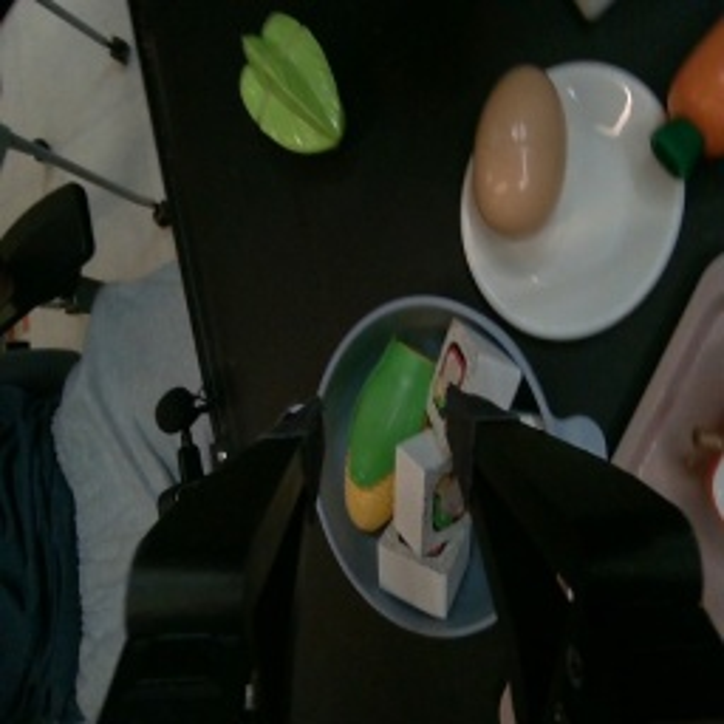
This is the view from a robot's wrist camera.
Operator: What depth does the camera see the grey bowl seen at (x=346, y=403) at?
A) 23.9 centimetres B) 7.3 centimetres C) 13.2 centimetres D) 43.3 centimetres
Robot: A)
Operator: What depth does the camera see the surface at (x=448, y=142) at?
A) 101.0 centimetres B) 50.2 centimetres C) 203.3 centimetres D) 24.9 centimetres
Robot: D)
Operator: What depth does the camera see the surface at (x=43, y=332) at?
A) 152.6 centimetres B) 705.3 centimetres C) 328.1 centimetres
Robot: A)
